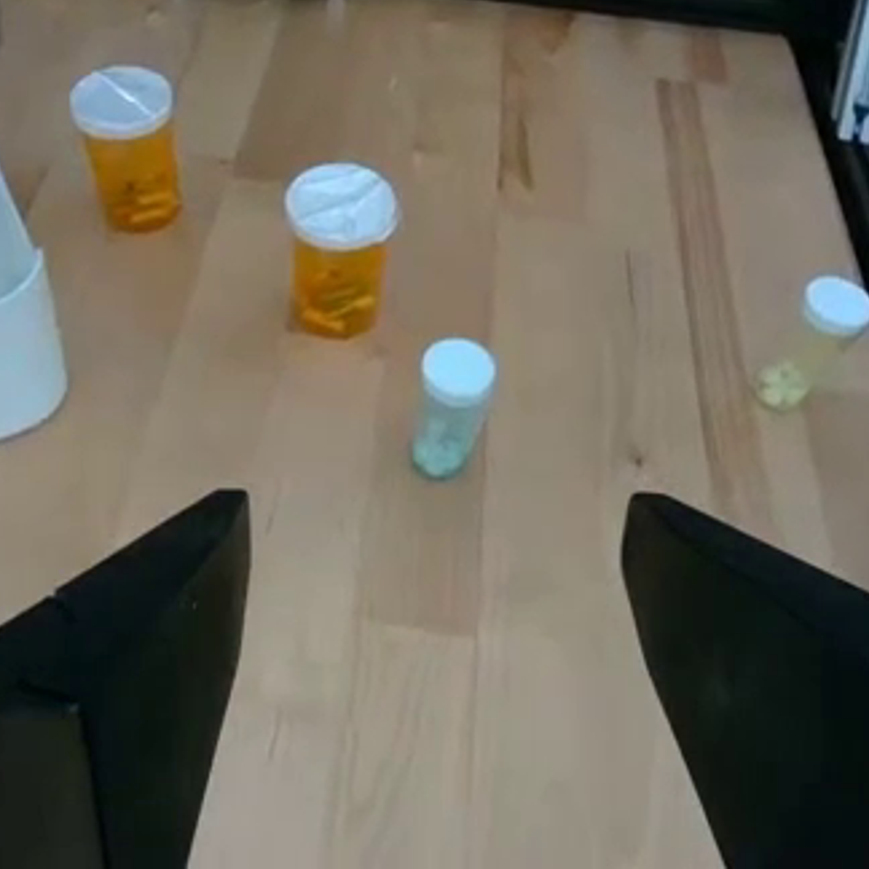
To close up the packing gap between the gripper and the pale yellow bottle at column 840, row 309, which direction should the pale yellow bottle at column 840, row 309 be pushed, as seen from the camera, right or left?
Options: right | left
left
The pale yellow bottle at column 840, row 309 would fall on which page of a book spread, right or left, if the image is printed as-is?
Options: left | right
right
